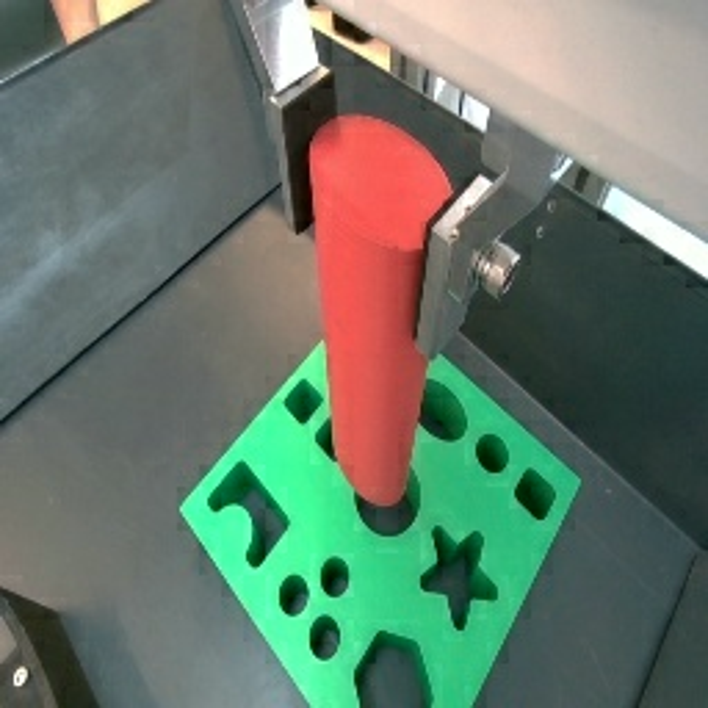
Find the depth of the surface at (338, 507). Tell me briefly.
It's roughly 33.8 centimetres from the lens.
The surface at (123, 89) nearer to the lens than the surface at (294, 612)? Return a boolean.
false
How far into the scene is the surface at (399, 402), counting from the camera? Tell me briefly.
Estimated at 17.2 centimetres.
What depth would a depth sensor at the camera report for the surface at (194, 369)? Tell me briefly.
Estimated at 45.6 centimetres.
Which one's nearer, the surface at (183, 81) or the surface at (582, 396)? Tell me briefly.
The surface at (582, 396) is in front.
